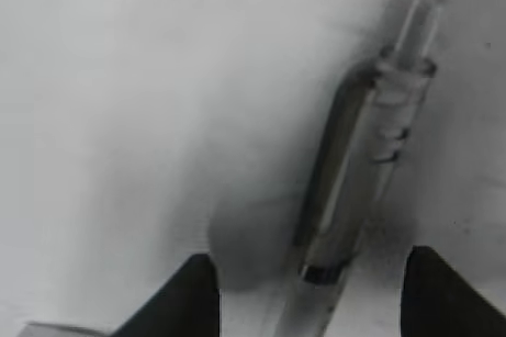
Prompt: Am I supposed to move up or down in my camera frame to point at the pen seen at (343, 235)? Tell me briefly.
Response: Up.

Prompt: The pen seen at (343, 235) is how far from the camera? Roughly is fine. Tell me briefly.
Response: It's about 12 cm away.

